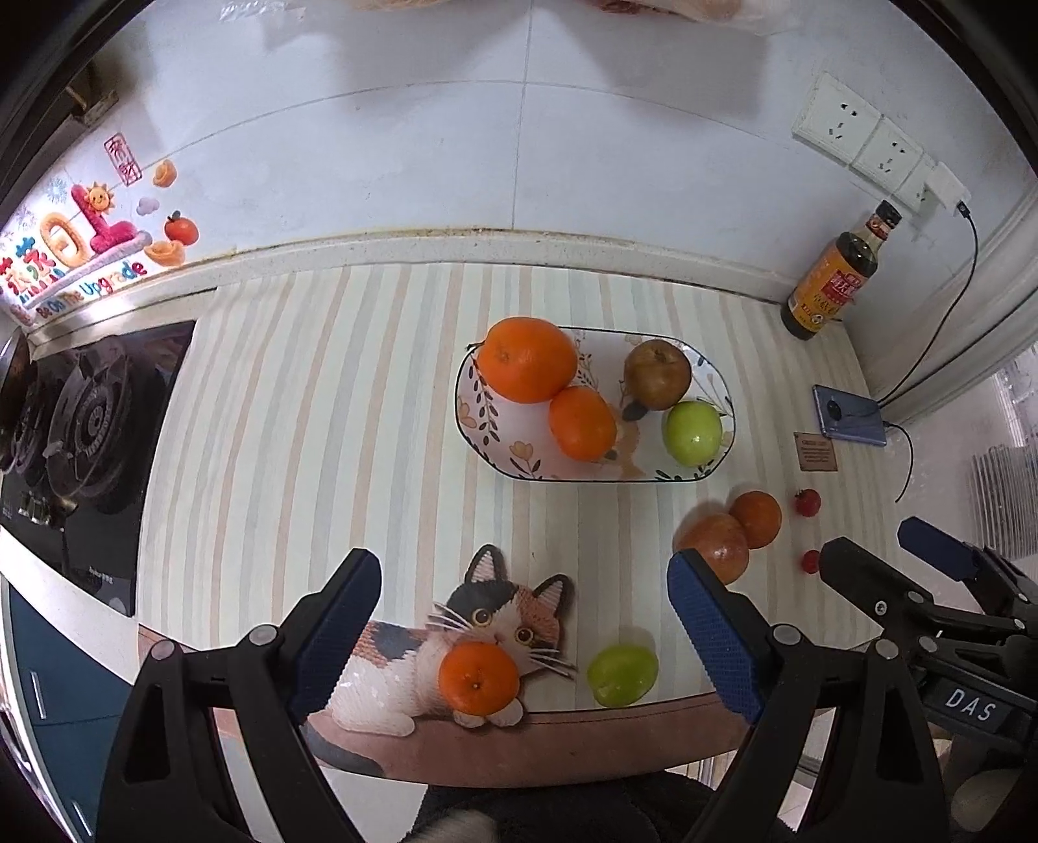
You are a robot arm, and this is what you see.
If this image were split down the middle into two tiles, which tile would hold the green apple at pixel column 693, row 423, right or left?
right

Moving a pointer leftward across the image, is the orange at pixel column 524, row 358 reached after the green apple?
yes

